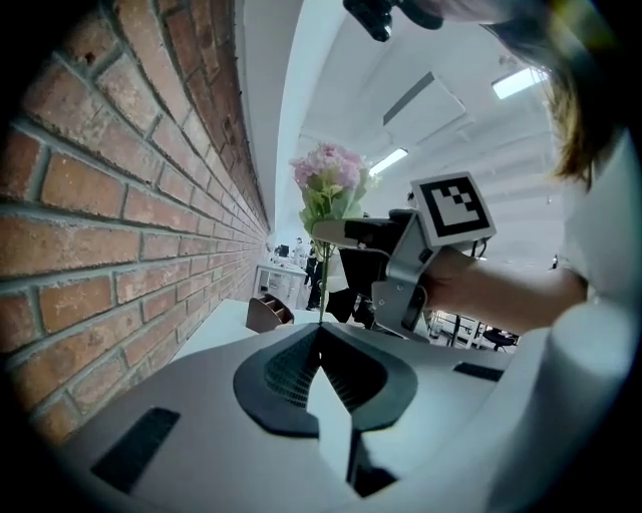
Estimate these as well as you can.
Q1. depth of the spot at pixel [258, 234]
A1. Approximately 154.8cm.

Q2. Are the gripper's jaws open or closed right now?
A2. They look closed or nearly closed.

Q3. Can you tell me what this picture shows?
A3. A fisheye view from a gripper shows a pink flower on a green stem beside a brick wall, with a person's arm near another gripper device bearing a black-and-white square marker in a bright white room.

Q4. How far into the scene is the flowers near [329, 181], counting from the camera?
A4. Approximately 17.3cm.

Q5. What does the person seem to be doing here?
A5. They seem to be handling a flower stem with hand-held grippers.

